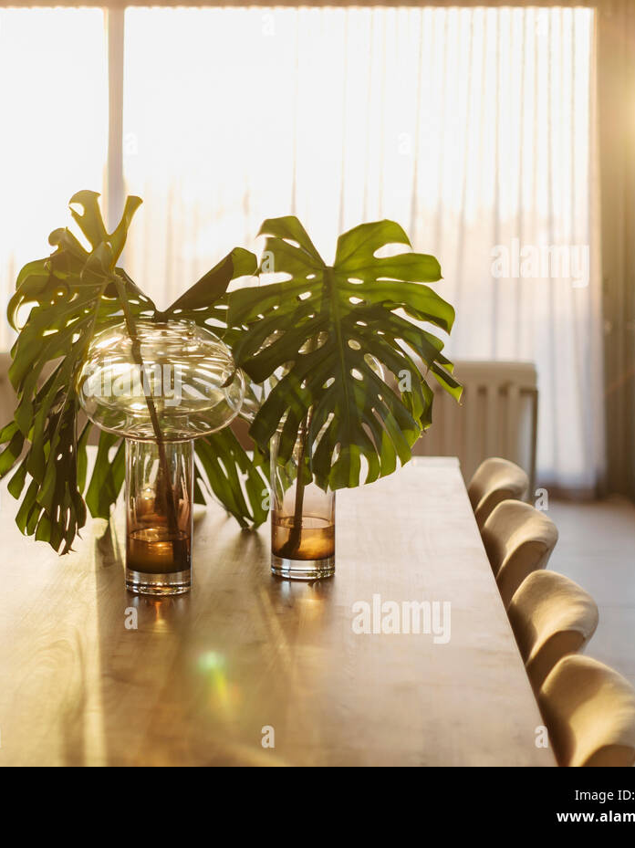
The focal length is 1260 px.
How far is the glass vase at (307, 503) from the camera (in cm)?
220.7
